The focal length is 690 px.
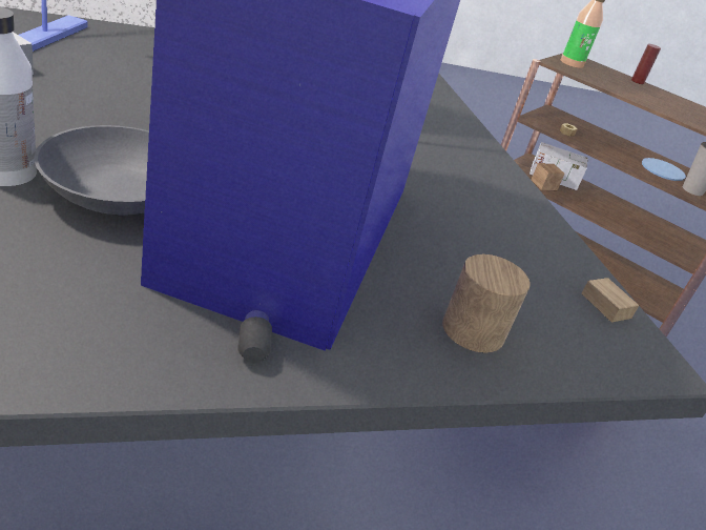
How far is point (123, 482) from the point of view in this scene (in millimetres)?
1286

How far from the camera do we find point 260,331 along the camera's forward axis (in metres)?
0.505

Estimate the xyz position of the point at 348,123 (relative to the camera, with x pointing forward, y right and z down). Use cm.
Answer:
(43.7, -0.3, -9.0)

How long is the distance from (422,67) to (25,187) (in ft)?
1.247

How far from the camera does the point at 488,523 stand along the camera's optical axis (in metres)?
1.395

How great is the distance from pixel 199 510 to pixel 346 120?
103.9cm

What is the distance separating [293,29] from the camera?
0.415m

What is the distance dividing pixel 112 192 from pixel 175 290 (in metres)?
0.159

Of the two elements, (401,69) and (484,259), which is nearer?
(401,69)

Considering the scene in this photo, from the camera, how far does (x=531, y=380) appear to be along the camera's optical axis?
22.31 inches

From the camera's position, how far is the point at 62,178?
0.635 m

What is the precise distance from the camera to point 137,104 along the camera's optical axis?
820mm

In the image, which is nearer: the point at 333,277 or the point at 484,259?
the point at 333,277

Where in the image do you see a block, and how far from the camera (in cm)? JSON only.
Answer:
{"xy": [609, 300], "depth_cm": 66.2}

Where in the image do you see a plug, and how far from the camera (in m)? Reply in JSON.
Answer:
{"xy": [255, 337], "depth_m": 0.500}

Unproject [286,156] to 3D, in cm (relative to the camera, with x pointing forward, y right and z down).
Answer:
(46.0, -4.5, -7.3)

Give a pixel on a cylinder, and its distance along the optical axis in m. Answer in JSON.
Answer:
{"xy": [485, 303], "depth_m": 0.553}

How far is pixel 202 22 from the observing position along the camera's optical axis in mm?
428

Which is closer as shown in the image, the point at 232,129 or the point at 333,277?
the point at 232,129

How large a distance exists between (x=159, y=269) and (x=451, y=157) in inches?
18.72
